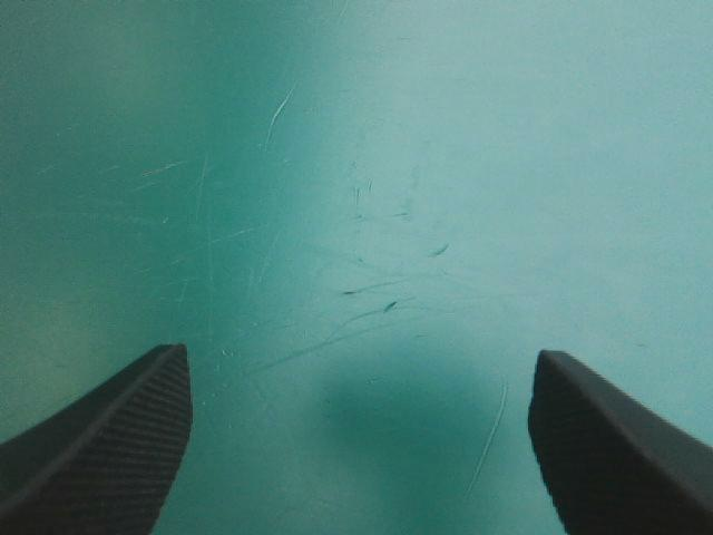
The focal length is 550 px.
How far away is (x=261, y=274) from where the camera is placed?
254mm

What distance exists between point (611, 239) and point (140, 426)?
0.210 m

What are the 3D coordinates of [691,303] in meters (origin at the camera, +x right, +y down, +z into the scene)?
(0.140, 0.026, 0.233)

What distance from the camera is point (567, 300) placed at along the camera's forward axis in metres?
0.238

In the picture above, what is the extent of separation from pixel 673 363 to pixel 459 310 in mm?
89

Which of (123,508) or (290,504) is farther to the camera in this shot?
(290,504)

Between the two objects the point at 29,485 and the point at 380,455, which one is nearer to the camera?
the point at 29,485

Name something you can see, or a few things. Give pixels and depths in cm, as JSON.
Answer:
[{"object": "cover", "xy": [368, 279], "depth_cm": 24.9}]

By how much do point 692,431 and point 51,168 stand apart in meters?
0.312

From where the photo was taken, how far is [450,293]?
0.244 m

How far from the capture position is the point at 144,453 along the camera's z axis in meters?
0.099

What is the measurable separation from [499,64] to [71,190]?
216mm

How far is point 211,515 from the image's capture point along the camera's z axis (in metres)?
0.236

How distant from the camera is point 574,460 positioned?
0.101 m

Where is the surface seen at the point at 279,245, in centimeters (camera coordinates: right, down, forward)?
(-3.6, 0.2, 25.6)

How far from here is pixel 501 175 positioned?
0.827ft

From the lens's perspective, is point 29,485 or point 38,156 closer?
point 29,485

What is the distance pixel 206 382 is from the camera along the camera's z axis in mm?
247
